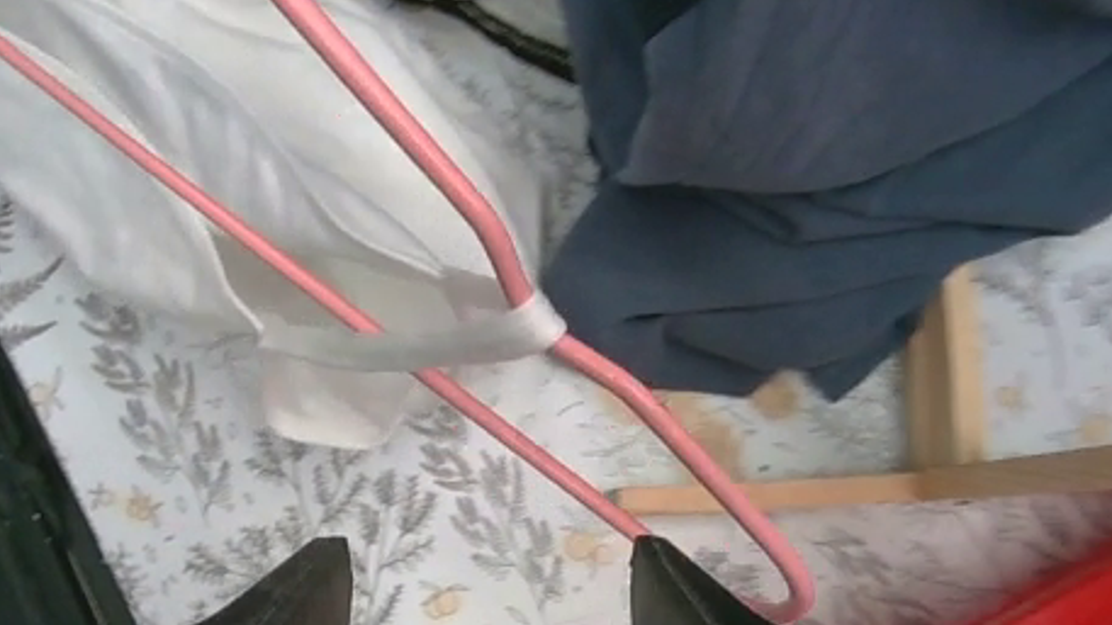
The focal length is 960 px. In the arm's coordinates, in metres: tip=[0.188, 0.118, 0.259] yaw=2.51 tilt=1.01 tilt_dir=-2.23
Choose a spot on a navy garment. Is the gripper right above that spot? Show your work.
Navy garment: pixel (942, 59)
Spot straight below the gripper: (463, 567)
Offset right in the image ≈ 0.144 m
Offset up in the image ≈ 0.155 m
Image right, in the arm's axes = (cos(yaw), sin(yaw)) = (cos(2.51), sin(2.51)) = (-0.807, 0.590)
Image up, in the arm's axes = (-sin(yaw), cos(yaw)) = (-0.590, -0.807)
Move = offset right · image right + offset up · image up = 0.144 · (-0.807, 0.590) + 0.155 · (-0.590, -0.807) = (-0.208, -0.040) m
Goal = tip + move = (0.188, 0.118) + (-0.208, -0.040) = (-0.020, 0.078) m
Distance to move = √((-0.208)² + (-0.040)²) = 0.212 m
Lined up (within 0.02 m)? 0.212 ≥ 0.02, so no
